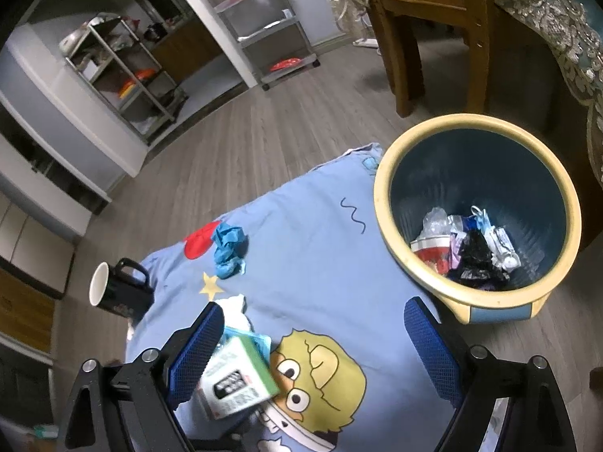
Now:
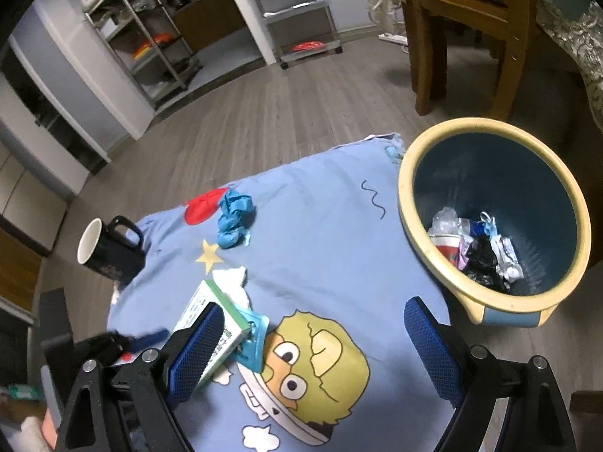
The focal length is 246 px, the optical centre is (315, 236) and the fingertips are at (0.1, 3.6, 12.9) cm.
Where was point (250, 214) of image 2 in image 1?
[243, 244]
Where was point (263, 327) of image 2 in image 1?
[266, 347]
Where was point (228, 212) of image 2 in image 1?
[221, 245]
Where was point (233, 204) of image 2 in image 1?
[225, 237]
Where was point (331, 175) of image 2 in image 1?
[313, 197]
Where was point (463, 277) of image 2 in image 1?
[446, 280]
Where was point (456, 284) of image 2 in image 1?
[438, 288]
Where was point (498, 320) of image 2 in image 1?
[487, 318]
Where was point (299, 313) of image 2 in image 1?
[296, 332]
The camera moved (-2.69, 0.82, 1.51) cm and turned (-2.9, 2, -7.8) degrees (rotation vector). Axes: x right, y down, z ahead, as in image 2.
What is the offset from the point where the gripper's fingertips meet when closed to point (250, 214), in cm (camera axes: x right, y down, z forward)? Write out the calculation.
Match in image 1: (243, 244)
Lens distortion: small
Without the rotation = (243, 244) rotated by (2.9, -2, 7.8) degrees = (234, 221)
Disparity in x = 234 − 250 = -16 px
Pixels from centre = 234 − 315 = -81 px
Depth = (focal length × move right − pixels from centre × move ahead) / disparity = (246 × (-2.69) − (-81) × 1.51) / (-16) = (-661.74 − (-122.31)) / (-16) = -539.43 / (-16) = 33.7 cm
Right of the camera ≈ -9.1 cm
Down from the camera ≈ -3.1 cm
From the fingertips = (right, down, depth) − fingertips = (-9.1, -3.1, 33.7) − (0.1, 3.6, 12.9) = (-9.2, -6.7, 20.8) cm
Between the fingers? no
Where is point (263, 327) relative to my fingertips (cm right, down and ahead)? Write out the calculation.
Match in image 1: (266, 347)
Lens distortion: too large to triangulate
Estimated depth ≈ 22.7 cm
Right of the camera ≈ -5.2 cm
Down from the camera ≈ 9.0 cm
From the fingertips = (right, down, depth) − fingertips = (-5.2, 9.0, 22.7) − (0.1, 3.6, 12.9) = (-5.3, 5.4, 9.8) cm
Between the fingers? no
